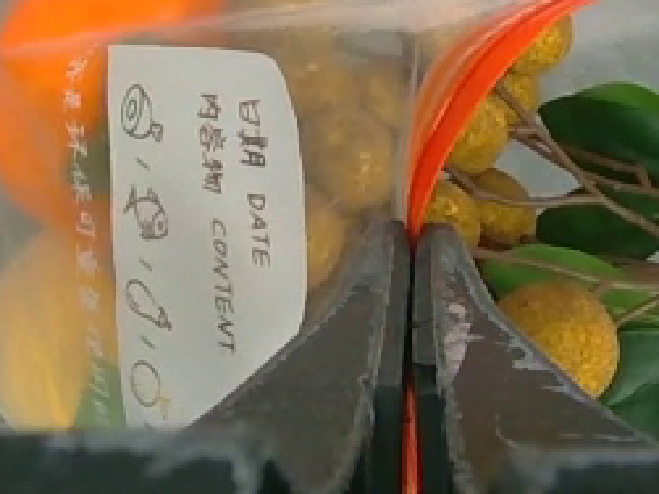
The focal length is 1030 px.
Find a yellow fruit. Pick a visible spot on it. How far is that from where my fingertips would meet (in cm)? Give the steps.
Where the fingertips would meet: pixel (412, 241), depth ≈ 14.9 cm
Yellow fruit: pixel (560, 319), depth ≈ 19.9 cm
Ahead = object depth - fingertip depth = 19.9 - 14.9 = 5.0 cm
Right of the fingertips ≈ 2.8 cm
Down from the fingertips ≈ 2.2 cm
Total distance = sqrt(ahead^2 + right^2 + down^2) = sqrt(5.0^2 + 2.8^2 + 2.2^2) = 6.1 cm
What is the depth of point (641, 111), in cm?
24.9
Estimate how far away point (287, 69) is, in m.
0.19
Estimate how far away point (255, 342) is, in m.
0.17
